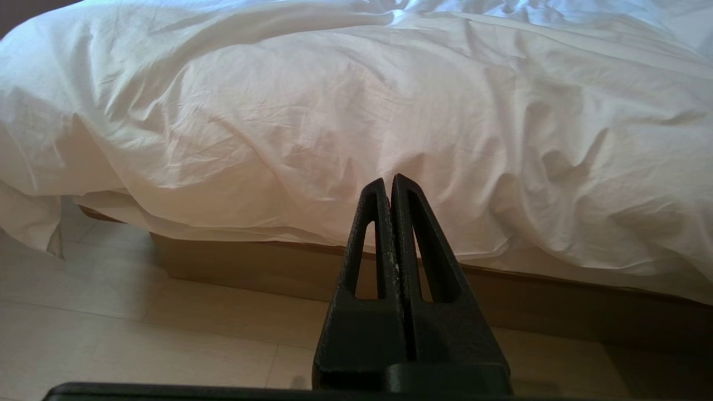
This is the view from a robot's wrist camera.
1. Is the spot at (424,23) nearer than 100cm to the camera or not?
yes
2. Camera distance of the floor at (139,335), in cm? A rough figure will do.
Approximately 85cm.
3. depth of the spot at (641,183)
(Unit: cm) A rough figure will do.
About 48cm from the camera.
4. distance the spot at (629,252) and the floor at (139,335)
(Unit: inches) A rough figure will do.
About 39in.
